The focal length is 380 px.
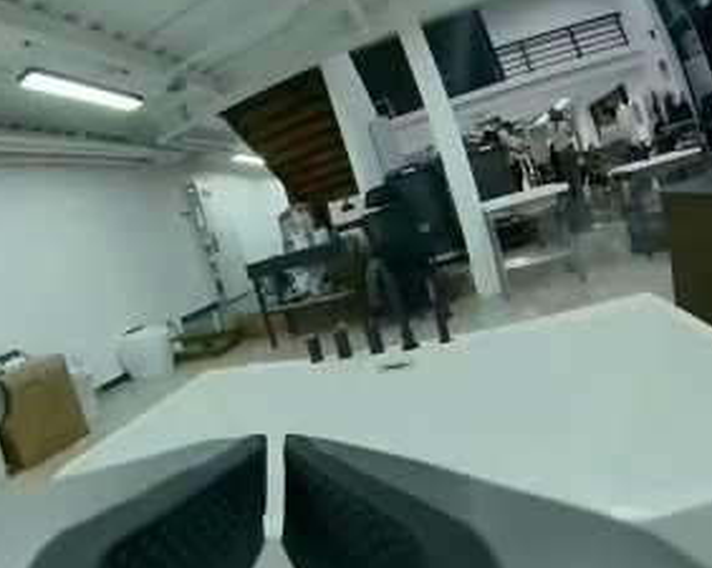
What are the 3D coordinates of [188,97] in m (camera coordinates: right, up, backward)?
(-1.886, 2.176, -3.813)

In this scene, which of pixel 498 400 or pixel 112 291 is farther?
pixel 112 291

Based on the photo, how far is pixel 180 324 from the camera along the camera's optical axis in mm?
4780

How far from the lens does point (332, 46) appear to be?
134.29 inches

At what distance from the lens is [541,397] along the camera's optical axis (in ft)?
3.122

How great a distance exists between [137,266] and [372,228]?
2950 mm

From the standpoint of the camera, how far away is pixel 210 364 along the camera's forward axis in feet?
12.160

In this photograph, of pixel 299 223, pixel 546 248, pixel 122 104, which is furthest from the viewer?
pixel 299 223

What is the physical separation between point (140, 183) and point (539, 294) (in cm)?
481.6

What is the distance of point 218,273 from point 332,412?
15.450ft

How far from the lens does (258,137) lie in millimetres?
4745

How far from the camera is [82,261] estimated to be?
3.487 meters

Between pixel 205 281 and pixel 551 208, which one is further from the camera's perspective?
pixel 205 281

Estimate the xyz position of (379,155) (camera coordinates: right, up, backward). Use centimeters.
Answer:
(37.2, 179.3, -523.4)

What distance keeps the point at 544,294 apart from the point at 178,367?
12.071ft

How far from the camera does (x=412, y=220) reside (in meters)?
3.649

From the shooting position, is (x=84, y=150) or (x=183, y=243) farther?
(x=183, y=243)

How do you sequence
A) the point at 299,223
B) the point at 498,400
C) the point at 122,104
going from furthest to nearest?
the point at 299,223
the point at 122,104
the point at 498,400

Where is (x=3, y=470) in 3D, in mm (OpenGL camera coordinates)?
(-2295, -1360, -1794)

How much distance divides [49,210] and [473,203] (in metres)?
4.265

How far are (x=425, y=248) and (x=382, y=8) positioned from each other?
7.903ft

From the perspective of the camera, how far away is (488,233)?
3466 millimetres

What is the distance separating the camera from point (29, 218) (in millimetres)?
2913
